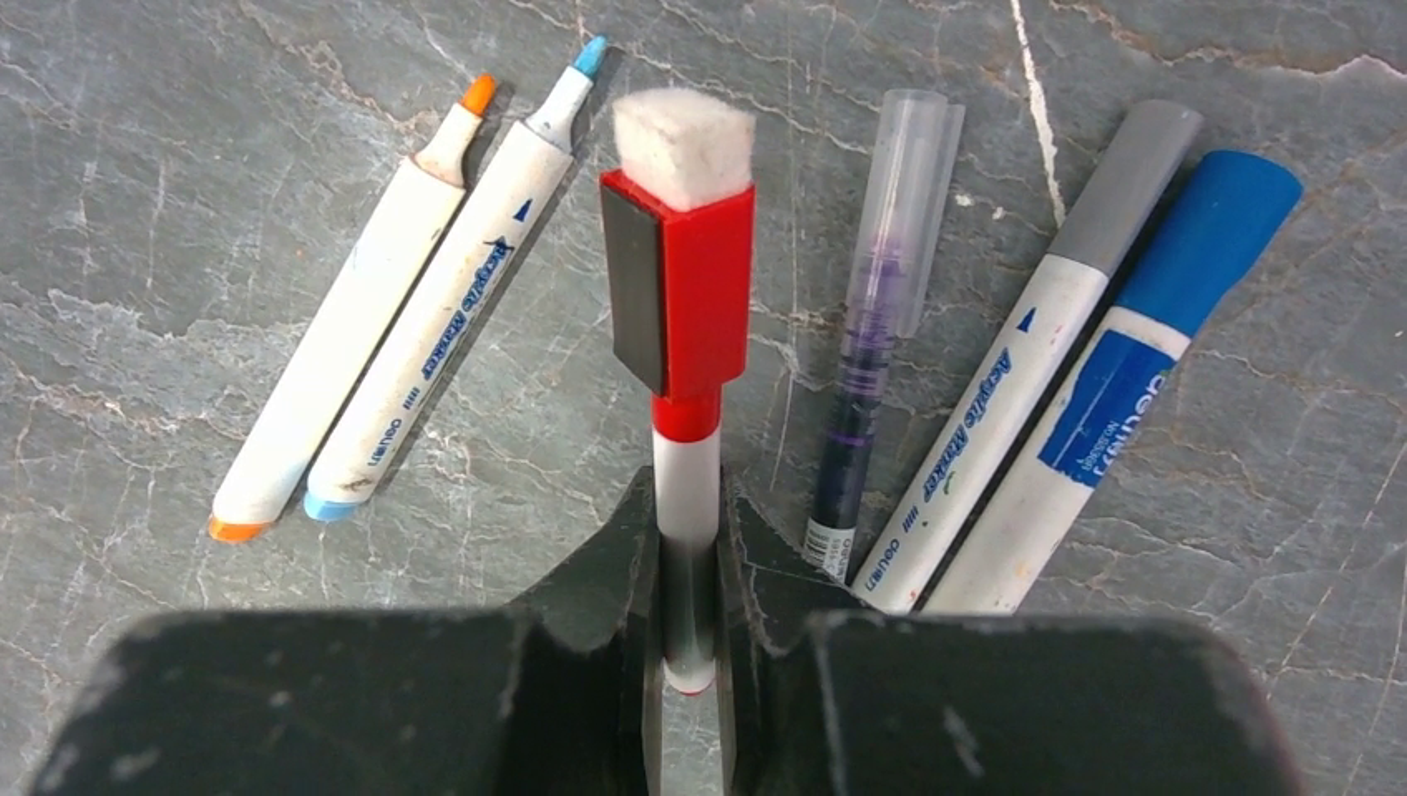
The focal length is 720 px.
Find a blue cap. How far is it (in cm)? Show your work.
Pixel: (1233, 206)
Endpoints: (1167, 216), (1250, 268)
Apparent size = sqrt((1250 - 1167)^2 + (268 - 216)^2) = 98 px
Actual size ≈ 1.7 cm
Depth = focal length * actual size / apparent size = 720 * 1.7 / 98 = 12.5 cm
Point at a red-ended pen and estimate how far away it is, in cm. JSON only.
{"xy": [676, 194], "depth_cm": 7.0}
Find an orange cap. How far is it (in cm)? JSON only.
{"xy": [477, 98], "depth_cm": 13.2}
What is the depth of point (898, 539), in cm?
14.5
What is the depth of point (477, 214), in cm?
13.2
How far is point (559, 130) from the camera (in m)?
0.131
